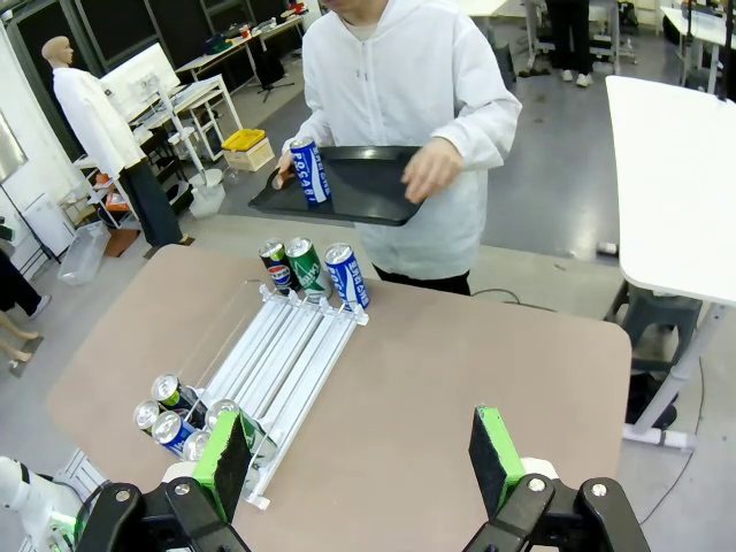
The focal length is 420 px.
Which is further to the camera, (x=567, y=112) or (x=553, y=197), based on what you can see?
(x=567, y=112)

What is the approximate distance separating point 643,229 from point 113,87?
309.7cm

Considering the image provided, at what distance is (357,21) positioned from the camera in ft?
2.079

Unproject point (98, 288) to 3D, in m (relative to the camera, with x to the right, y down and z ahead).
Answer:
(-1.998, 0.007, 2.647)

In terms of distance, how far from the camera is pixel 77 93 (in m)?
1.654

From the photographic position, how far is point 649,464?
116.2 centimetres

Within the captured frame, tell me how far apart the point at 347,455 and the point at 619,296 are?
4.421ft

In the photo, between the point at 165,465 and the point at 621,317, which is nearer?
the point at 165,465

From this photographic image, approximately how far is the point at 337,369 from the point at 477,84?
55.0cm

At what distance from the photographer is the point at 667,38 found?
374.1cm

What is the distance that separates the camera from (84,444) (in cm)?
69.7

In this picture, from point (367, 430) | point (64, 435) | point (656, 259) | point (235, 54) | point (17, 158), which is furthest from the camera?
point (235, 54)

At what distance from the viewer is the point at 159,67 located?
8.354 ft

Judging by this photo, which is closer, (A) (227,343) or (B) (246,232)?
(A) (227,343)

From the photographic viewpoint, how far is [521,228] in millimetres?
2075

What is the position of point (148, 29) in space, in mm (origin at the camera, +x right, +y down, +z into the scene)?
(-2431, -2843, 3545)

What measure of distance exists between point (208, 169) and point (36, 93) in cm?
201.8

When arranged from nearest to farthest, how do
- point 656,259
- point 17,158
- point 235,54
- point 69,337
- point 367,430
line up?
point 367,430
point 656,259
point 69,337
point 17,158
point 235,54

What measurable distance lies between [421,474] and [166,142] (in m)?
3.148

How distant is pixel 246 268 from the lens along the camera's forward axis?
94.4 centimetres

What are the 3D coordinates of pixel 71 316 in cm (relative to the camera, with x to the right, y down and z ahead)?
(-215.5, 21.5, 250.0)

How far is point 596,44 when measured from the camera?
3302mm

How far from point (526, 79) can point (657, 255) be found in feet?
10.938
